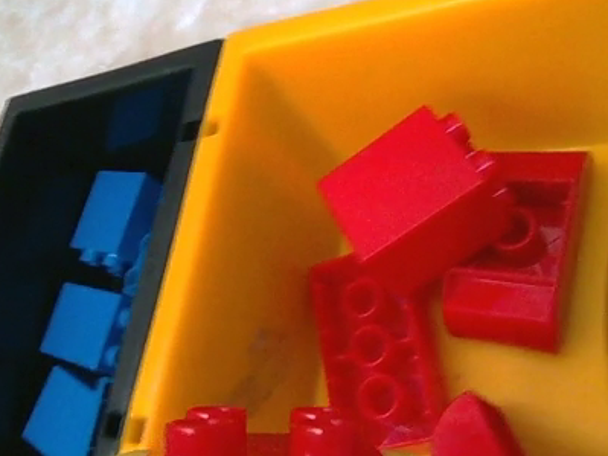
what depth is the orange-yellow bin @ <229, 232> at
Looks like 17.5 centimeters.
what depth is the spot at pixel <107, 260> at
Looks like 25.6 centimeters.
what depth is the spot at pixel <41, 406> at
Looks like 23.5 centimeters.
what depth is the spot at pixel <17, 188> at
Looks like 24.6 centimeters.
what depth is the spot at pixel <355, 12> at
Looks like 16.9 centimeters.
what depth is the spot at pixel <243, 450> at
Looks like 7.4 centimeters.
